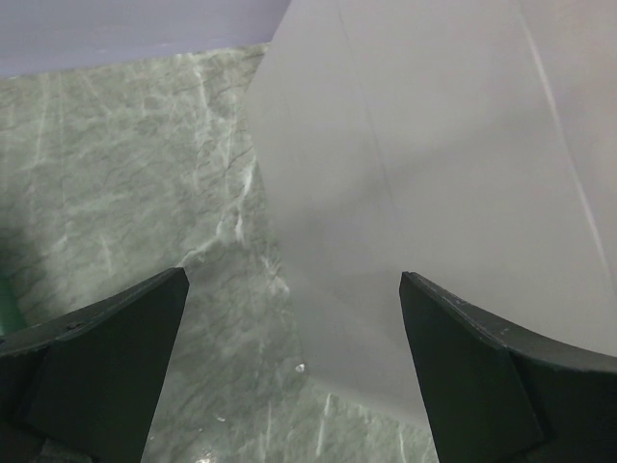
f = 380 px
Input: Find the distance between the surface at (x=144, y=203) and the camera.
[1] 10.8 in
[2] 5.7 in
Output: [1]
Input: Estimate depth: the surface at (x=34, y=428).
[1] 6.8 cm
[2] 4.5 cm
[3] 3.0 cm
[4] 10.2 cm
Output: [1]
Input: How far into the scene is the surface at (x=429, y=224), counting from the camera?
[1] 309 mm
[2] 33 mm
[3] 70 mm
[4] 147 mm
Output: [4]
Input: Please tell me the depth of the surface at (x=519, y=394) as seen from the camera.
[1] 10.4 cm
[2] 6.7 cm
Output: [2]
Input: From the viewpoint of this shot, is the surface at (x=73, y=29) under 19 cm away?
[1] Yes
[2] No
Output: [2]
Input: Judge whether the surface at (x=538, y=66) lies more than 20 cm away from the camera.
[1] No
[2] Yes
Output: [1]
